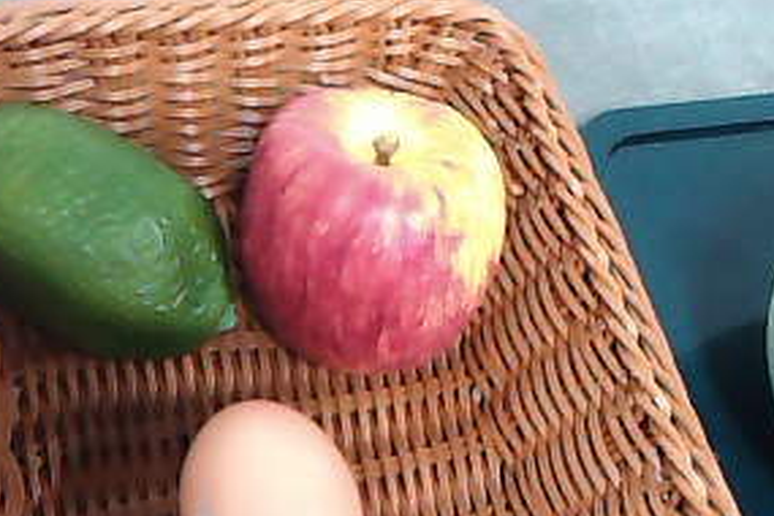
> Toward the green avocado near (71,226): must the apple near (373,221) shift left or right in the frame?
Left.
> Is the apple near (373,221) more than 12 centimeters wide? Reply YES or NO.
NO.
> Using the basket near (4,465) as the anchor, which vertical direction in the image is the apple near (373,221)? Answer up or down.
Up.
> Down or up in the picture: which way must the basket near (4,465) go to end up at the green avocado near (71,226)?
Up.
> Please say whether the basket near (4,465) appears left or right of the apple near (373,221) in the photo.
Left.
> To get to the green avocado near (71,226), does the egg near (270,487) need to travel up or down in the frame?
Up.
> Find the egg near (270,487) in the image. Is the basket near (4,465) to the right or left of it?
Left.
